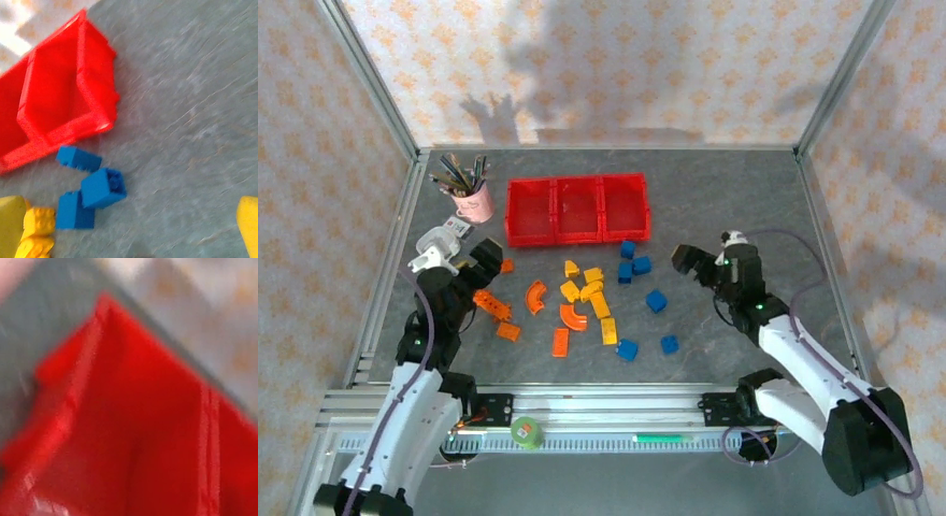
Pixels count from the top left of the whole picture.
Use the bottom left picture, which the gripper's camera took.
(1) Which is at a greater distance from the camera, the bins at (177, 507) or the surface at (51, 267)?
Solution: the surface at (51, 267)
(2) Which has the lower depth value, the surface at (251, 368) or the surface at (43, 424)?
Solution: the surface at (43, 424)
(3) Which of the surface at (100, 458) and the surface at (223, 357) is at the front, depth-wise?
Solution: the surface at (100, 458)
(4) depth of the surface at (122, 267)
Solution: about 59.2 centimetres
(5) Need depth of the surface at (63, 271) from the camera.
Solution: about 50.7 centimetres
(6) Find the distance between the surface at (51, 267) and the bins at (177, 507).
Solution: about 27.1 centimetres
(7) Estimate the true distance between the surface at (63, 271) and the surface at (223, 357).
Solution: about 24.3 centimetres
